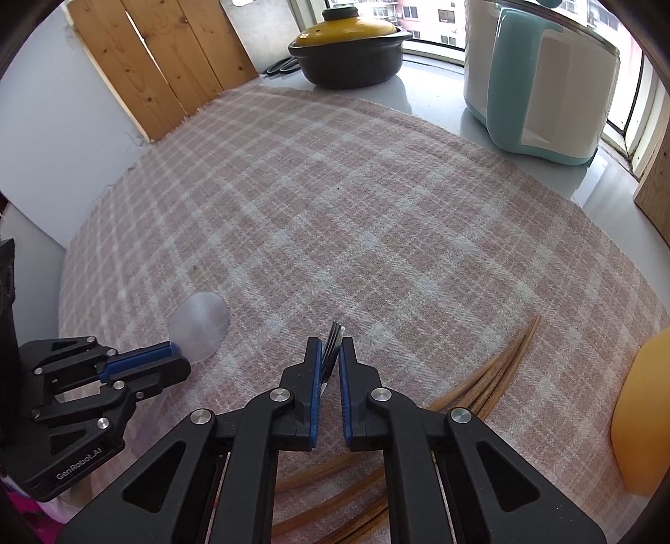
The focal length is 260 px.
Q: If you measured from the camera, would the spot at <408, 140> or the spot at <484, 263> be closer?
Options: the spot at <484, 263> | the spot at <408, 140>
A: the spot at <484, 263>
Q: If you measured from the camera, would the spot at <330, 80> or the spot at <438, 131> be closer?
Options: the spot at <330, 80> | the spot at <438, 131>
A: the spot at <438, 131>
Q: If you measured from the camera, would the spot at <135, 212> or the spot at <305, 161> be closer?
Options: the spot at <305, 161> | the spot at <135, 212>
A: the spot at <305, 161>
